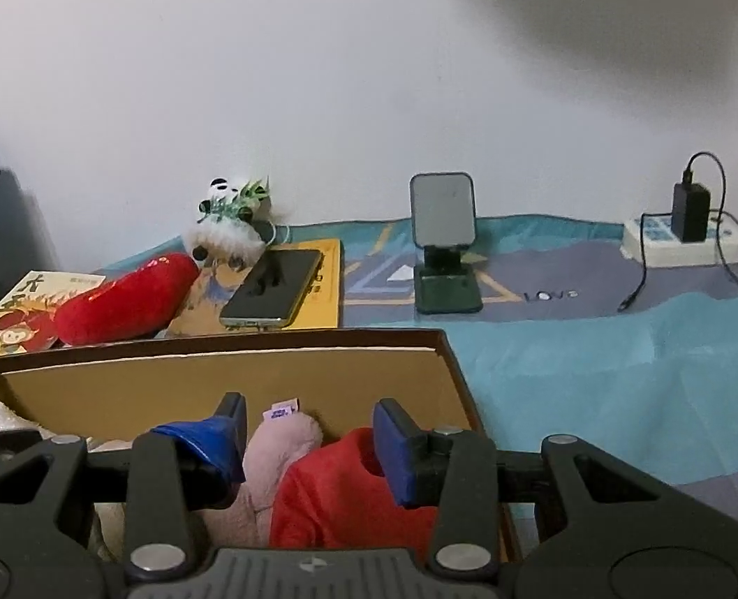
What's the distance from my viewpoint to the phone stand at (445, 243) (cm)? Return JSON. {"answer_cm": 53.2}
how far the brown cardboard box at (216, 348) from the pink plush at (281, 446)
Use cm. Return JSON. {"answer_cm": 7.8}
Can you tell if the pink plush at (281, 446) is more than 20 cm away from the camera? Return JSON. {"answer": true}
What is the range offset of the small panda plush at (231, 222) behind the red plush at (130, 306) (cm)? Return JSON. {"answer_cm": 9.2}
